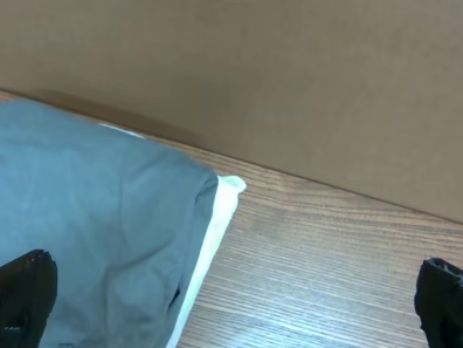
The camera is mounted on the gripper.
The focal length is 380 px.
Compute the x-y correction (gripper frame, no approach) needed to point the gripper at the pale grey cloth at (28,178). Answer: 17.3 cm to the left, 9.5 cm down
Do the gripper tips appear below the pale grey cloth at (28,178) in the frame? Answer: yes
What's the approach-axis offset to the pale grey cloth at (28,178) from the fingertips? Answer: 19.3 cm
